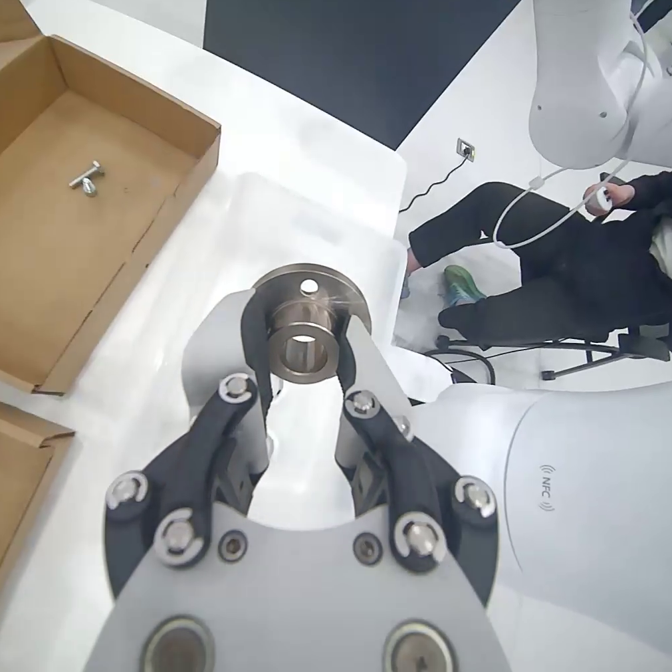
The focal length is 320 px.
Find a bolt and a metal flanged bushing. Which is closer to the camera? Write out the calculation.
Bolt: at (421, 539), depth ≈ 5.7 cm
Metal flanged bushing: at (309, 302), depth ≈ 11.8 cm
Comparison: 5.7 < 11.8
Answer: bolt
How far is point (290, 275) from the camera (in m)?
0.122
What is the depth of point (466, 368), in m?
1.393
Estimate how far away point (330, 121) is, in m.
0.483
